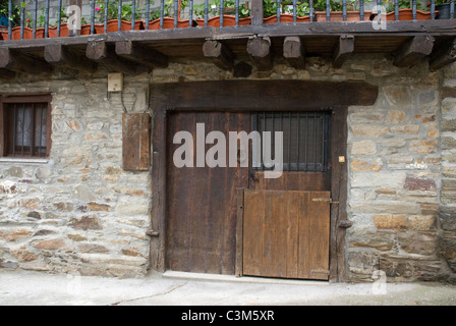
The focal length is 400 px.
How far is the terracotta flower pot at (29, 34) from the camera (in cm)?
445.5
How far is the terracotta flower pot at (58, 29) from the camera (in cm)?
440.2
